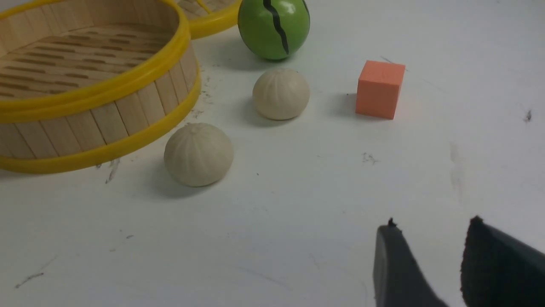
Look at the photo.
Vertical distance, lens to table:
22 cm.
